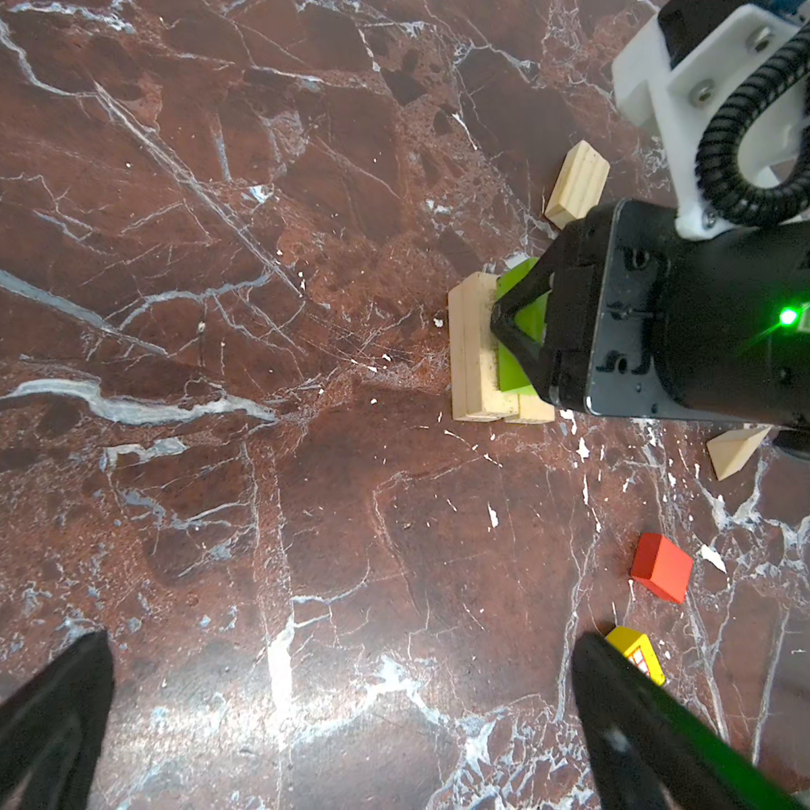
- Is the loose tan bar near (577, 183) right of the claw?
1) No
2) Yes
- 2)
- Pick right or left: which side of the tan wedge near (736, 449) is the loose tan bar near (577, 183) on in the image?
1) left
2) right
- 1)
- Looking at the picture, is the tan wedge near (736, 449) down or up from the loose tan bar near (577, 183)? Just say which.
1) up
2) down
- 2)
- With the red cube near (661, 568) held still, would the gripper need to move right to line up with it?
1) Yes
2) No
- 1)
